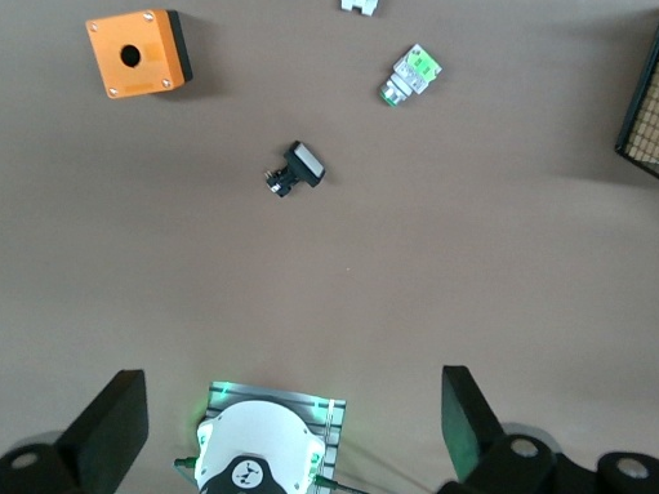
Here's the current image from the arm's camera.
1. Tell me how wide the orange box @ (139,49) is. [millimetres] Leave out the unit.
88
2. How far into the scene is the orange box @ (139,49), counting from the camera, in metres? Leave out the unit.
0.491
